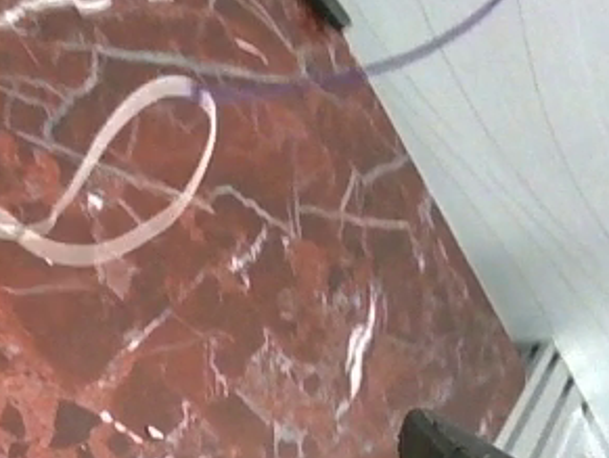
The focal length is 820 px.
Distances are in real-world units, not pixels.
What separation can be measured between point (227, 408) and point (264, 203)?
0.155m

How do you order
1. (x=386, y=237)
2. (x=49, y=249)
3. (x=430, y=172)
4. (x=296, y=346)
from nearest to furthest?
1. (x=49, y=249)
2. (x=296, y=346)
3. (x=386, y=237)
4. (x=430, y=172)

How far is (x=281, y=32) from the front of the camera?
2.139ft

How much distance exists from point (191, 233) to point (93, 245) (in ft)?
0.253

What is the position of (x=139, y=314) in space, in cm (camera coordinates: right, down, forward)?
(-8.9, 4.6, 43.4)

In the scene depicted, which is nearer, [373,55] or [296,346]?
[296,346]

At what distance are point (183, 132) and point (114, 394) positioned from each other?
0.611ft

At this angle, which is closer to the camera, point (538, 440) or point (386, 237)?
point (386, 237)

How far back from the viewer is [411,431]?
141 millimetres

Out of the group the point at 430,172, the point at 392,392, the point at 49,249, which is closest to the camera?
the point at 49,249

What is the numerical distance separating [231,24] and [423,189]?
0.229 meters

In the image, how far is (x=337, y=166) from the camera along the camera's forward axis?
2.100 feet

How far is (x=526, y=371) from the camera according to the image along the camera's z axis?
758mm

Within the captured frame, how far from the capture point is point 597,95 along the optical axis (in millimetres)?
716

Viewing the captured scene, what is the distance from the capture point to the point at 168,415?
0.423 meters

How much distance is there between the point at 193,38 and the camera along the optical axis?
565 mm

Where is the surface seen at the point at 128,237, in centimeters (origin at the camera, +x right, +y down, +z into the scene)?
(-9.8, 0.5, 45.0)

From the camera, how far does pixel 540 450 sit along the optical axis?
71.6cm

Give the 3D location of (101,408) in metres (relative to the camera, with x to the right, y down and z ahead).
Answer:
(-0.101, 0.089, 0.392)

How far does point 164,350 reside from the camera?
439mm

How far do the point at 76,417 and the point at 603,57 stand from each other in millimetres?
524

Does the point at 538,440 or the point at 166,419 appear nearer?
the point at 166,419

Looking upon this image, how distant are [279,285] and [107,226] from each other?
13.5cm
